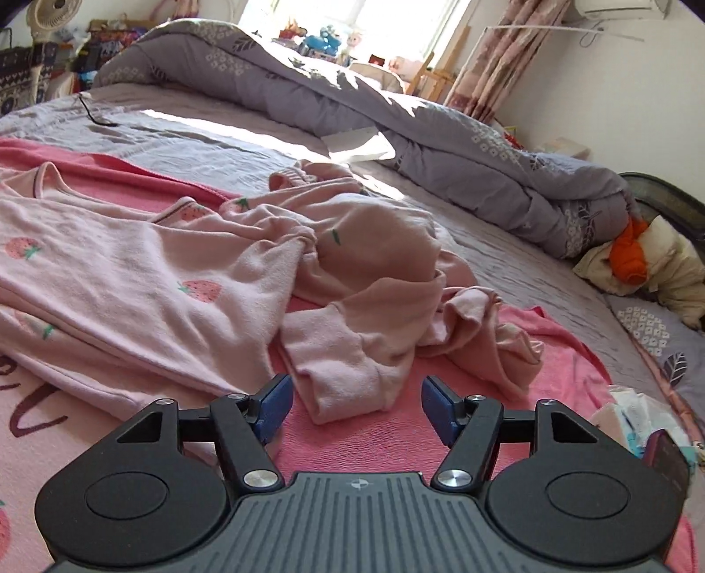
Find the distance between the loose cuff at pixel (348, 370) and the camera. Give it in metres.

0.192 m

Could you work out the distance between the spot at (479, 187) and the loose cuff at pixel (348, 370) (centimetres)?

73.7 cm

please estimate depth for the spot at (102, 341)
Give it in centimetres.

12.2 cm

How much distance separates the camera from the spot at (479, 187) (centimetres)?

76.7 cm

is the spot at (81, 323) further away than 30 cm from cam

No

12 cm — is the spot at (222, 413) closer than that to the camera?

Yes

